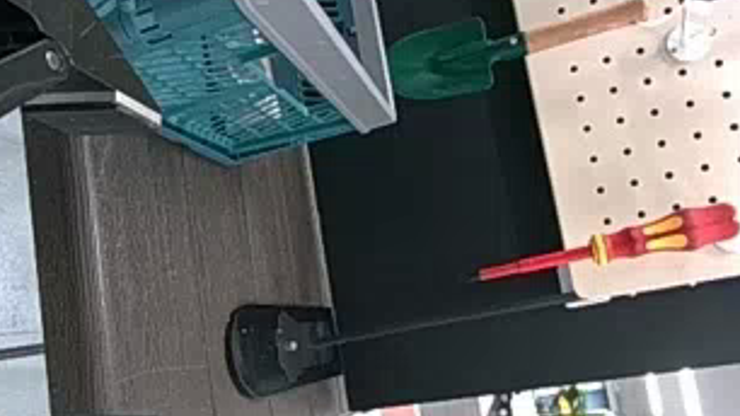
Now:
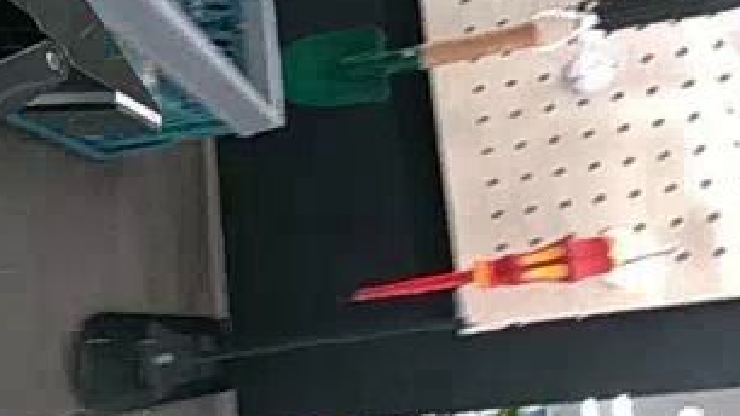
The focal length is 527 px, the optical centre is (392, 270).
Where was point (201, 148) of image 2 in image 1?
[300, 154]
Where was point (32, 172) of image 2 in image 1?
[183, 181]
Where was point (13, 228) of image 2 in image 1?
[175, 232]
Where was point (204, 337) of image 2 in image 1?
[319, 325]
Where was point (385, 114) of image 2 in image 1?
[475, 101]
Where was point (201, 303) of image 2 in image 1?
[312, 294]
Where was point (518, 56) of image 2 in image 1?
[615, 34]
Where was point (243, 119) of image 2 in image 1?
[363, 116]
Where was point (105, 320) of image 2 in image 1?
[246, 312]
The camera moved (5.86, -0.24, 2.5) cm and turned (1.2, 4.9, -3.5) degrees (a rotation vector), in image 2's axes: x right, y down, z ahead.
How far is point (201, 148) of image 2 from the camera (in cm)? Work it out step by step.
Match in image 1: (300, 154)
Lens distortion: small
Corrected for the turn = (300, 154) rotated by (-1.2, -4.9, 3.5) degrees = (260, 157)
Parallax in x = 260 - 201 = 59 px
Pixels from centre = 260 - 392 = -132 px
Depth = (focal length · move right - pixels from centre · move ahead) / parallax = (527 · 5.86 - (-132) · 2.5) / 59 = (3088.22 - (-330)) / 59 = 3418.22 / 59 = 57.9 cm
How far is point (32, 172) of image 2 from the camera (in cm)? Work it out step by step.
Match in image 1: (183, 181)
Lens distortion: small
Corrected for the turn = (183, 181) rotated by (-1.2, -4.9, 3.5) degrees = (136, 175)
Parallax in x = 136 - 32 = 104 px
Pixels from centre = 136 - 392 = -256 px
Depth = (focal length · move right - pixels from centre · move ahead) / parallax = (527 · 5.86 - (-256) · 2.5) / 104 = (3088.22 - (-640)) / 104 = 3728.22 / 104 = 35.8 cm
